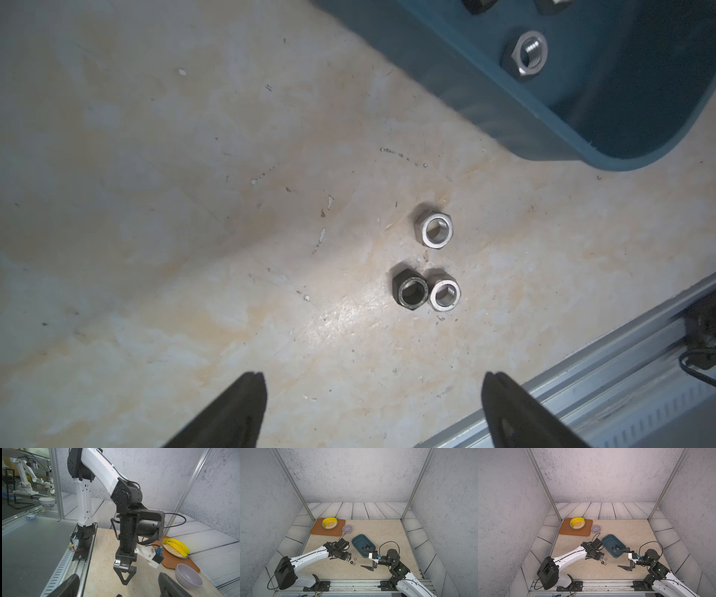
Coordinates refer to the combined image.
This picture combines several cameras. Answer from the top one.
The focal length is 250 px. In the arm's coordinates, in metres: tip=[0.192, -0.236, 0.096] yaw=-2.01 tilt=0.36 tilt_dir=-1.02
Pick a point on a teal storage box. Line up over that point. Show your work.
Teal storage box: at (542, 115)
Going straight down, the gripper lands at: (342, 291)
Gap right in the image ≈ 0.083 m
Gap up in the image ≈ 0.096 m
Image right, in the arm's axes = (cos(yaw), sin(yaw)) = (cos(-2.01), sin(-2.01)) = (-0.425, -0.905)
Image up, in the arm's axes = (-sin(yaw), cos(yaw)) = (0.905, -0.425)
Move = gap right * image right + gap up * image up = 0.083 * (-0.425, -0.905) + 0.096 * (0.905, -0.425) = (0.052, -0.116) m
Goal = tip + move = (0.192, -0.236) + (0.052, -0.116) = (0.244, -0.352) m
Length of the move = sqrt(0.052^2 + (-0.116)^2) = 0.127 m
Lined up before the move (within 0.02 m)? 0.127 >= 0.02, so no
